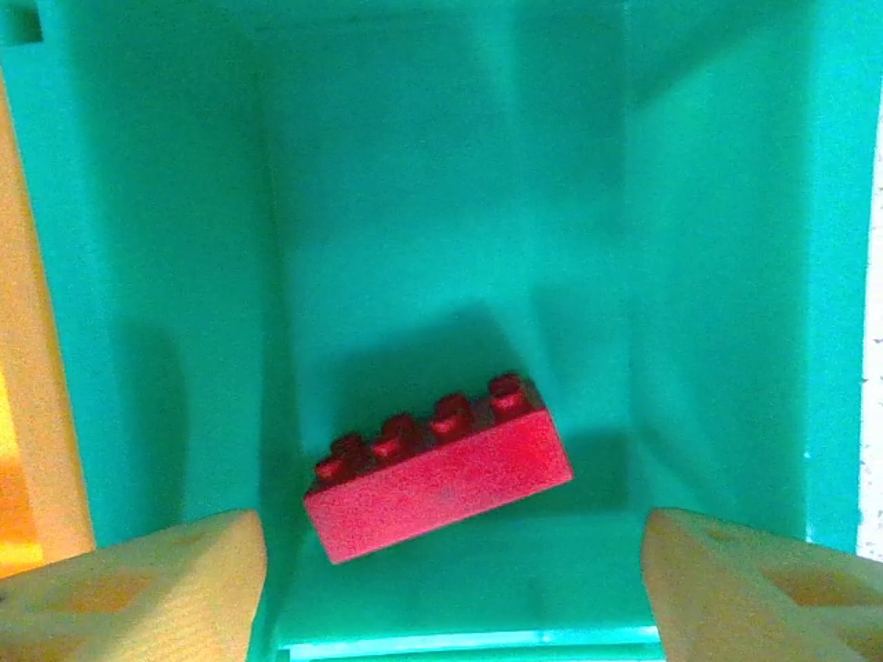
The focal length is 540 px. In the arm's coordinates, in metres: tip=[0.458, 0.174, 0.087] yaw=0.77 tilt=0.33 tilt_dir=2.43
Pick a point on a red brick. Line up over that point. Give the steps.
Red brick: at (439, 483)
Going straight down, the gripper lands at: (455, 459)
Error right in the picture ≈ -0.004 m
Error up in the picture ≈ -0.006 m
Picture right, in the arm's axes = (cos(yaw), sin(yaw)) = (cos(0.77), sin(0.77)) = (0.718, 0.696)
Picture up, in the arm's axes = (-sin(yaw), cos(yaw)) = (-0.696, 0.718)
Move = error right × picture right + error up × picture up = -0.004 × (0.718, 0.696) + (-0.006) × (-0.696, 0.718) = (0.001, -0.007) m
New position = tip + move = (0.458, 0.174) + (0.001, -0.007) = (0.459, 0.167) m
Distance to move = √(0.001² + (-0.007)²) = 0.007 m
Lined up before moving (within 0.02 m)? 0.007 < 0.02, so yes
